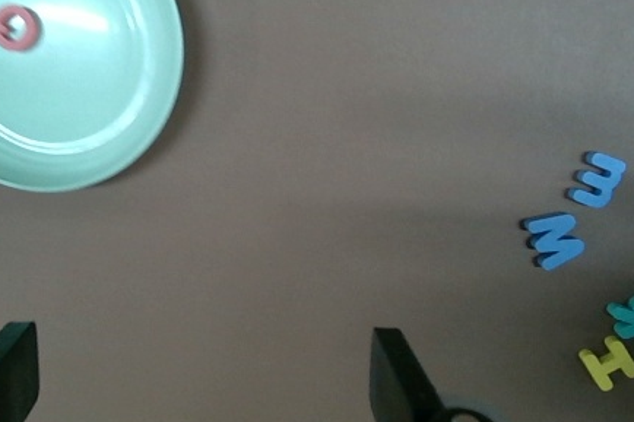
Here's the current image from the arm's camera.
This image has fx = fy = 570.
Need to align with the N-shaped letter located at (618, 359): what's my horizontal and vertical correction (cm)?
right: 28.1, down: 11.6
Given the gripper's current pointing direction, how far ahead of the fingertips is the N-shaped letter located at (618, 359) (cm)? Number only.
23.0
